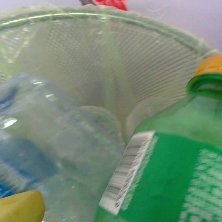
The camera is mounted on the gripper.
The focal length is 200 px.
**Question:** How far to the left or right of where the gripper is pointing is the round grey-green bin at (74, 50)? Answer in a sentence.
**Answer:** It comes to 5.9 cm to the left.

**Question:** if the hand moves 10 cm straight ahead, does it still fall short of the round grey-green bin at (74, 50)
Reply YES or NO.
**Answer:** YES

